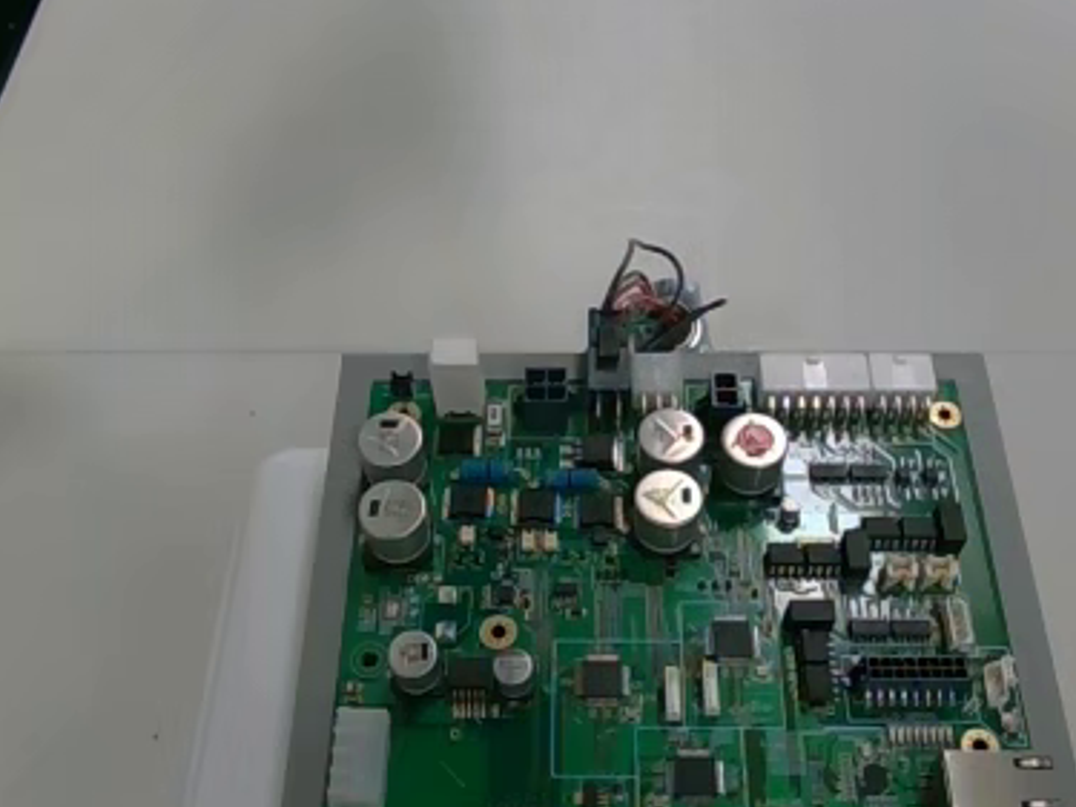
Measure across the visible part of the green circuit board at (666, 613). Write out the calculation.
Actual size ≈ 16.8 cm
Endpoints: (345, 613), (1002, 613)
Size in pixels = 1002 − 345 = 657 px
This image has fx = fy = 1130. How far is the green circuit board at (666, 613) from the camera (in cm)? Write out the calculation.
Distance from the camera = focal length × actual size / size in pixels = 1130 × 16.8 / 657 = 28.9 cm
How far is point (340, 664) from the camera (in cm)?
28.6
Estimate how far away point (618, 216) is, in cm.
56.9
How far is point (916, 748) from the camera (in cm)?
27.2
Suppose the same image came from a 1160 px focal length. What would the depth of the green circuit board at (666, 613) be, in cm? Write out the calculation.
Distance from the camera = focal length × actual size / size in pixels = 1160 × 16.8 / 657 = 29.7 cm
